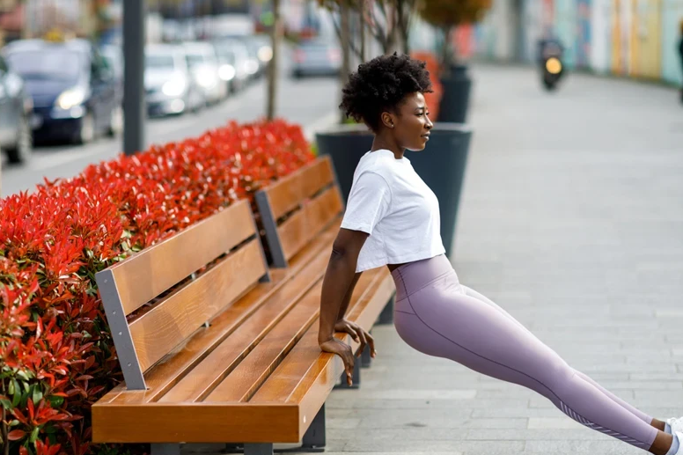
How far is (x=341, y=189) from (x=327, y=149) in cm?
30

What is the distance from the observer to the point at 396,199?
4351 mm

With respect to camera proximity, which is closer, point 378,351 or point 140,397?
point 140,397

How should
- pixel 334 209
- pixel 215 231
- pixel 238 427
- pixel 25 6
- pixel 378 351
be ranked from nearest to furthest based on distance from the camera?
pixel 238 427, pixel 215 231, pixel 378 351, pixel 334 209, pixel 25 6

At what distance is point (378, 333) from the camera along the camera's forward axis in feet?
24.4

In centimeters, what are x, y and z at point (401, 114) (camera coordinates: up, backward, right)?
(38, -446, 20)

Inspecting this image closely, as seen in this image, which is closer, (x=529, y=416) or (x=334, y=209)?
(x=529, y=416)

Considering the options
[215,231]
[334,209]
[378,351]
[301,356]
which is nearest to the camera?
[301,356]

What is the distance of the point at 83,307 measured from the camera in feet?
14.2

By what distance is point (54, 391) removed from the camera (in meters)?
4.05

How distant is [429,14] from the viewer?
26911 millimetres

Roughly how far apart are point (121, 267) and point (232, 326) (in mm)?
1086

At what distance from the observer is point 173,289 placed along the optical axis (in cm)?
530

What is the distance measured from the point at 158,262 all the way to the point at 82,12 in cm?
6656

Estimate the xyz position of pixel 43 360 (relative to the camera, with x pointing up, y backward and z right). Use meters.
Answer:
(-0.40, -3.98, -0.90)

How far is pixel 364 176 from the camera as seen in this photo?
436cm

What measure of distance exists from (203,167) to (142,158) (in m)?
0.32

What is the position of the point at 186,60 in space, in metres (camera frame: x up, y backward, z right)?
(4.13, -32.51, -3.84)

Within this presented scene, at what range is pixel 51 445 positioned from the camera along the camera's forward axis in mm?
4091

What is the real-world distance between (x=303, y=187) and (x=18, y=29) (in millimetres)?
45435

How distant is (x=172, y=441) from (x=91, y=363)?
1.88ft

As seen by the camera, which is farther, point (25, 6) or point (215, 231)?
point (25, 6)

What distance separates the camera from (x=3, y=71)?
724 inches
